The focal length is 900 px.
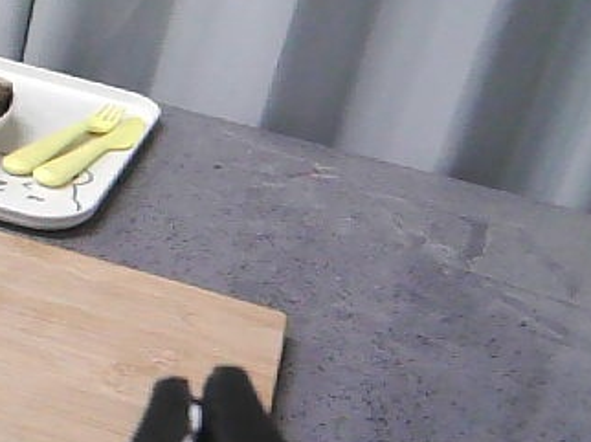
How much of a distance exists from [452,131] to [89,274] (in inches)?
17.32

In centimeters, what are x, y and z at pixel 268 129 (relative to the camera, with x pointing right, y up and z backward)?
(-2.4, 8.4, -82.3)

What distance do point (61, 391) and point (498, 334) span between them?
0.948 ft

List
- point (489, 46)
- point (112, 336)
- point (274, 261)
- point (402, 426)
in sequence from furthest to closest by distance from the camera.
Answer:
1. point (489, 46)
2. point (274, 261)
3. point (402, 426)
4. point (112, 336)

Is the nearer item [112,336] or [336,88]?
[112,336]

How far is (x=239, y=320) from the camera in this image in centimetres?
46.8

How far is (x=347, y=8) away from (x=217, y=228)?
29.5 centimetres

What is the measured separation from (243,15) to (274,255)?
291 mm

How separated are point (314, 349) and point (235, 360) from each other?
0.07m

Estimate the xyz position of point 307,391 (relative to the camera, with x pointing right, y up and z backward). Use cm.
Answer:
(0.5, -8.5, -45.6)

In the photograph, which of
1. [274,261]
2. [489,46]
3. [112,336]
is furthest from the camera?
[489,46]

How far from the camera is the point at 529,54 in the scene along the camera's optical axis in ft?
2.67

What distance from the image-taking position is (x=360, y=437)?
0.43 meters

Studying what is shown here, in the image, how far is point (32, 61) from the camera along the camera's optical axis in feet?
2.63

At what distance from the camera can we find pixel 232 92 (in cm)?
81.8

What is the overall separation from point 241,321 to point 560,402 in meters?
0.18

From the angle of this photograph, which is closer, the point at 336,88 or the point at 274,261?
the point at 274,261

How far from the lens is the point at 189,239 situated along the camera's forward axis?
0.58 metres

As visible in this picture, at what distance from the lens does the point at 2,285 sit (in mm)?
439

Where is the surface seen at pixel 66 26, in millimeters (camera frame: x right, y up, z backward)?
(-204, 174, -788)

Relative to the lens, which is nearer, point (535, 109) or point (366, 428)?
point (366, 428)

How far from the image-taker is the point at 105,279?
18.45 inches

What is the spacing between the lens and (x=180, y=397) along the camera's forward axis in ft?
0.34
